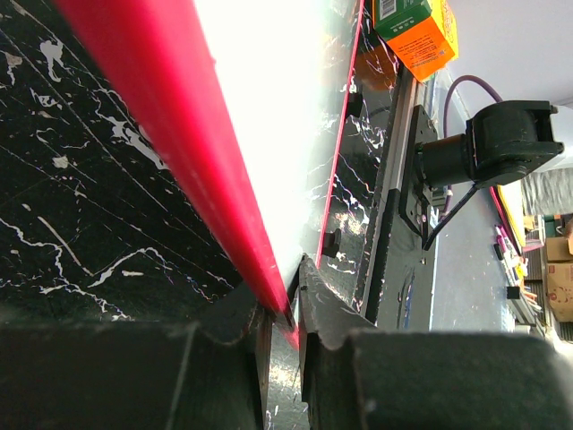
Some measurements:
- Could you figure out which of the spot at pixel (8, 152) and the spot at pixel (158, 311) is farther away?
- The spot at pixel (158, 311)
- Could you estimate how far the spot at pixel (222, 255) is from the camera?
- 0.228 m
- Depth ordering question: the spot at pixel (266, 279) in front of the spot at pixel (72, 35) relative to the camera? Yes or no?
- Yes
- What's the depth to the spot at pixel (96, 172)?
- 0.178 m
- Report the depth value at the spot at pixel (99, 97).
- 0.184 m
